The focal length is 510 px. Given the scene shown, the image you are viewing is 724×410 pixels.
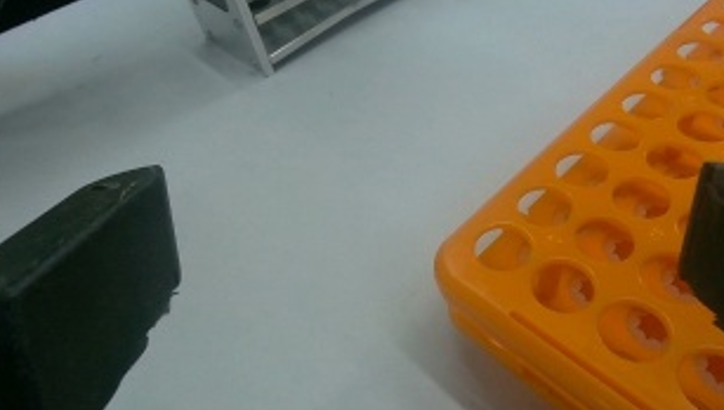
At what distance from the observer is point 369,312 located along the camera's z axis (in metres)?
0.216

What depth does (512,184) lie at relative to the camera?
0.181 m

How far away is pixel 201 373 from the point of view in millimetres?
213

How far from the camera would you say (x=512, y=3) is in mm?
360

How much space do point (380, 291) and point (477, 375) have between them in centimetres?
5.5

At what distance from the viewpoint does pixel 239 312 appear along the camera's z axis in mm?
230

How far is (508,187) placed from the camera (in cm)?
18.1

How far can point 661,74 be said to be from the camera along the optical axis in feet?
0.683

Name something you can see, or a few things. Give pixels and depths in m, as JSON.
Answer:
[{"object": "orange rack", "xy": [647, 258], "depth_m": 0.150}]

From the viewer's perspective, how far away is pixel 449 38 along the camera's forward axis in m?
0.345

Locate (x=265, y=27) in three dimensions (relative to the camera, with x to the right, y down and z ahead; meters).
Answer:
(-0.065, -0.121, 0.347)

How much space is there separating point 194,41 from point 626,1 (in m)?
0.327

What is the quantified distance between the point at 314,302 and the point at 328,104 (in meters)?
0.144

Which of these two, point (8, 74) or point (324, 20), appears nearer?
point (324, 20)

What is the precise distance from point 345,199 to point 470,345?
3.99 inches

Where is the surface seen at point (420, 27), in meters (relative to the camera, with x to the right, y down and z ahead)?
(0.043, -0.129, 0.364)

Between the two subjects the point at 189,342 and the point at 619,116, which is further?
the point at 189,342

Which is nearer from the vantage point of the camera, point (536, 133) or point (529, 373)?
point (529, 373)
